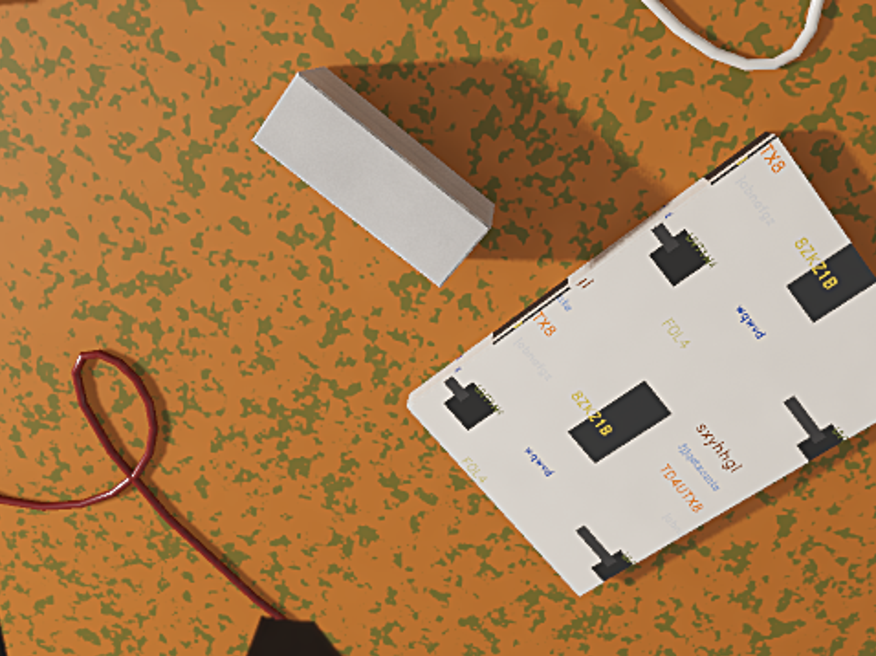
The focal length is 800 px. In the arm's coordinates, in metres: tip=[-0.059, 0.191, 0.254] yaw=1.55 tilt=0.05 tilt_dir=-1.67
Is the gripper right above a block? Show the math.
Block: at (376, 173)
Going straight down, the gripper lands at: (403, 215)
Gap right in the image ≈ -0.010 m
Gap up in the image ≈ 0.016 m
Image right, in the arm's axes = (cos(yaw), sin(yaw)) = (cos(1.55), sin(1.55)) = (0.021, 1.000)
Image up, in the arm's axes = (-sin(yaw), cos(yaw)) = (-1.000, 0.021)
Move = gap right * image right + gap up * image up = -0.010 * (0.021, 1.000) + 0.016 * (-1.000, 0.021) = (-0.016, -0.010) m
New position = tip + move = (-0.059, 0.191) + (-0.016, -0.010) = (-0.075, 0.181) m
Length of the move = sqrt((-0.016)^2 + (-0.010)^2) = 0.019 m
Lined up (within 0.02 m)? 0.019 < 0.02, so yes
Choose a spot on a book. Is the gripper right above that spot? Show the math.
Book: at (678, 371)
Going straight down, the gripper lands at: (403, 215)
Gap right in the image ≈ 0.112 m
Gap up in the image ≈ -0.069 m
Image right, in the arm's axes = (cos(yaw), sin(yaw)) = (cos(1.55), sin(1.55)) = (0.021, 1.000)
Image up, in the arm's axes = (-sin(yaw), cos(yaw)) = (-1.000, 0.021)
Move = gap right * image right + gap up * image up = 0.112 * (0.021, 1.000) + (-0.069) * (-1.000, 0.021) = (0.071, 0.111) m
New position = tip + move = (-0.059, 0.191) + (0.071, 0.111) = (0.012, 0.302) m
Length of the move = sqrt(0.071^2 + 0.111^2) = 0.132 m
Lined up (within 0.02 m)? 0.132 >= 0.02, so no
